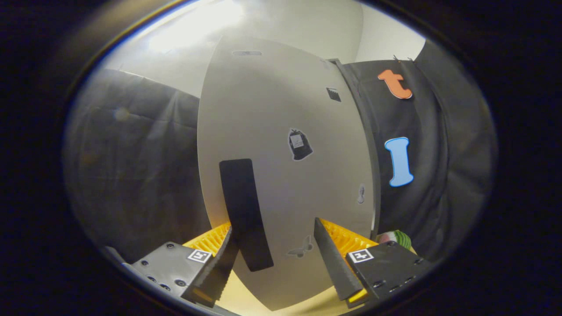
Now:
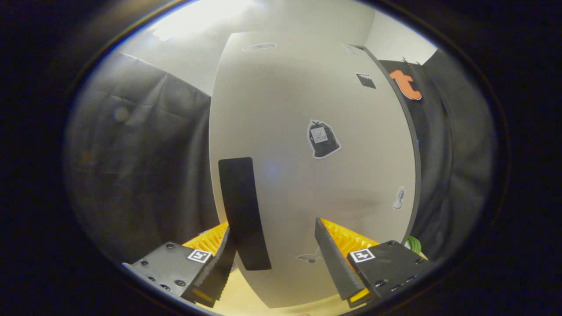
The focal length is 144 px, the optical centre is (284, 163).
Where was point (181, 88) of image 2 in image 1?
[192, 104]
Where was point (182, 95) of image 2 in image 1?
[194, 110]
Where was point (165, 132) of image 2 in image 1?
[183, 143]
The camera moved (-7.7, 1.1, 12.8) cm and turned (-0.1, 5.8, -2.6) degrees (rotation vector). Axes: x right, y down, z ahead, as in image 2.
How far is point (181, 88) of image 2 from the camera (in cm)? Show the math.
Same point in image 1: (192, 104)
Lens distortion: too large to triangulate
Estimated depth ≈ 62.2 cm
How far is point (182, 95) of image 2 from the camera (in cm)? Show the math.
Same point in image 1: (194, 110)
Lens distortion: too large to triangulate
Estimated depth ≈ 64.4 cm
